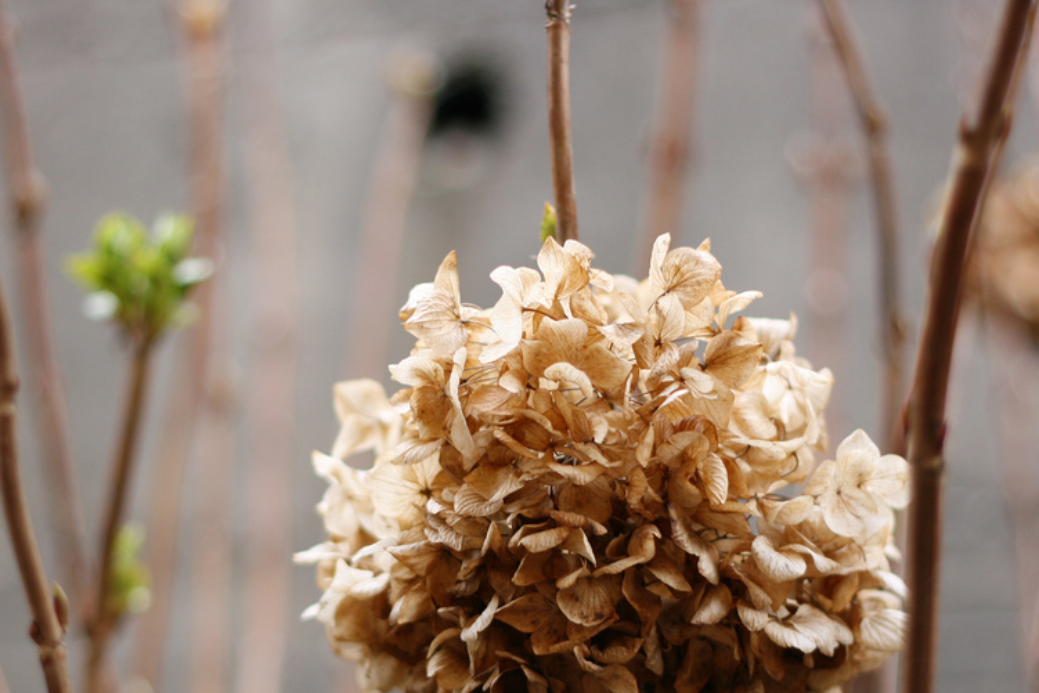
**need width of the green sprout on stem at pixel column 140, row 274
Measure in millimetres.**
Roughly 36 mm.

